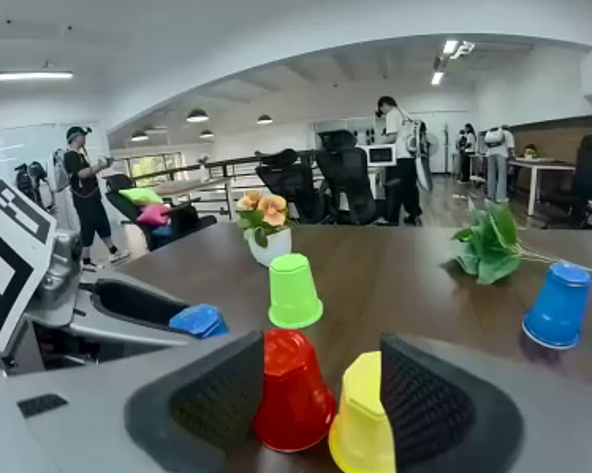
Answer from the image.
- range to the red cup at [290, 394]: 5.8 inches.
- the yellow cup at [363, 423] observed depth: 4.5 inches.
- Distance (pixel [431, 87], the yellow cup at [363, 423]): 239.1 inches.
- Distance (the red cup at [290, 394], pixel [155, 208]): 80.3 inches.
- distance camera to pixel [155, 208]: 71.4 inches.
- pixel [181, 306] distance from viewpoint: 8.7 inches.
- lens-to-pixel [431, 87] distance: 165.8 inches.
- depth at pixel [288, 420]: 6.0 inches.
